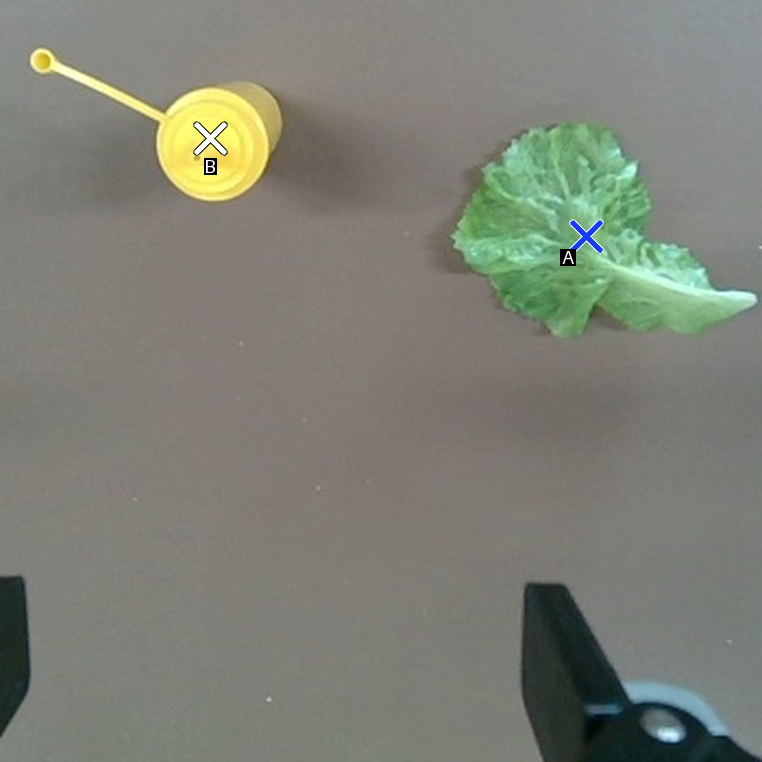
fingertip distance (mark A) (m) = 0.371
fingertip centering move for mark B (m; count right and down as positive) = (-0.040, -0.102)
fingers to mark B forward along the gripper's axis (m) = 0.195
